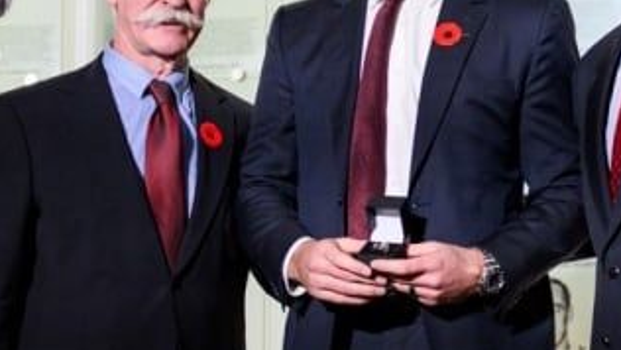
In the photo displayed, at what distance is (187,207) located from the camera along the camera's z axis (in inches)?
107

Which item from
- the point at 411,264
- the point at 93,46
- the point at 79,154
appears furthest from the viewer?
the point at 93,46

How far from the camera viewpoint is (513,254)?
2.39 meters

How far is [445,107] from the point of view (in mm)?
2484

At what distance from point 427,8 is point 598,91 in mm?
362

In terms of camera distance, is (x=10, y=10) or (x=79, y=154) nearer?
(x=79, y=154)

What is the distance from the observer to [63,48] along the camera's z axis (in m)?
4.90

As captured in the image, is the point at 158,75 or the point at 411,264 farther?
the point at 158,75

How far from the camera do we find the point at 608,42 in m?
2.60

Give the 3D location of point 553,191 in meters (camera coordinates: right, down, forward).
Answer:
(0.45, 0.03, 2.52)

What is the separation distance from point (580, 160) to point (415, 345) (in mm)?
466

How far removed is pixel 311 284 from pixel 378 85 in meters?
0.41

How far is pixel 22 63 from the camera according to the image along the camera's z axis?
16.2 feet

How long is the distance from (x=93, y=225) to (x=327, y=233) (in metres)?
0.46

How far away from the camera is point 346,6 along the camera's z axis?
106 inches

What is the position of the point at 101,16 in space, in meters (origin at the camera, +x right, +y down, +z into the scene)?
(-0.73, -0.55, 4.85)

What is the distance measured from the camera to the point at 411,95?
255cm

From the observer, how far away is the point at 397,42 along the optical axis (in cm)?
259

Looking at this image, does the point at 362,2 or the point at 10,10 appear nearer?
the point at 362,2

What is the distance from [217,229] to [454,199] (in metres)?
0.51

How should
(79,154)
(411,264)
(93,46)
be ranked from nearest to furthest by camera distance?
(411,264) < (79,154) < (93,46)

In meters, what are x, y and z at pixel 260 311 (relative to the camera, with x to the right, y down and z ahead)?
(-0.17, 0.46, 4.69)

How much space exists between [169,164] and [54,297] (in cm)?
33
